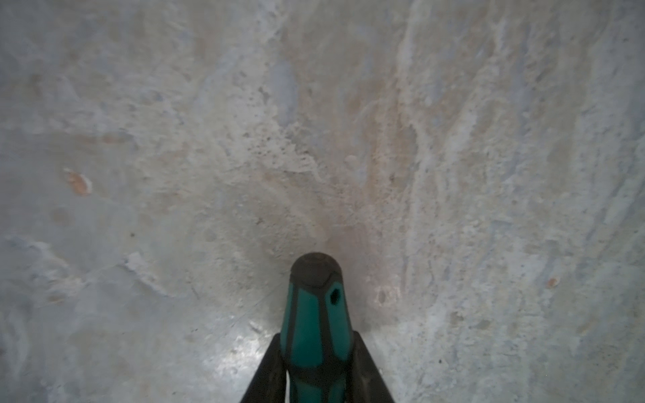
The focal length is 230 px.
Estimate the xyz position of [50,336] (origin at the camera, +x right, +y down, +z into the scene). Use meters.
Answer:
(-0.118, 0.050, 0.102)

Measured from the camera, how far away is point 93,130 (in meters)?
0.09

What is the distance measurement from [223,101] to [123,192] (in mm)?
53

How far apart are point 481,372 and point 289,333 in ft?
0.33

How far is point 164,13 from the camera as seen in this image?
0.08 metres

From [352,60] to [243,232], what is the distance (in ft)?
0.24

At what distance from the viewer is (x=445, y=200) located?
0.09 metres

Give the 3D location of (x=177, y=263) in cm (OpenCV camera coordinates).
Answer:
(-5.6, 1.8, 9.6)

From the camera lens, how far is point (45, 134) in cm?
8.6

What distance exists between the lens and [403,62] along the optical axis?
3.25 inches

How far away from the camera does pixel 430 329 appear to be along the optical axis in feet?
0.34

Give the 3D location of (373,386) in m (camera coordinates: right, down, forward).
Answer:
(0.017, 0.043, 0.062)

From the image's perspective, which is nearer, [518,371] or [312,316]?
[312,316]

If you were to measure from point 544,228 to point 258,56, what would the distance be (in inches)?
5.18

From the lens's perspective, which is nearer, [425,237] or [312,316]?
[312,316]

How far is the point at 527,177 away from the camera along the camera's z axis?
91 mm

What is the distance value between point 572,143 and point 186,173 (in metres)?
0.15

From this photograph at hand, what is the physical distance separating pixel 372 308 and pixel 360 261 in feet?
0.07

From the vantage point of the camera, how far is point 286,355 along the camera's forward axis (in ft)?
0.24

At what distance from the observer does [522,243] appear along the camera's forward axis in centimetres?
9.6
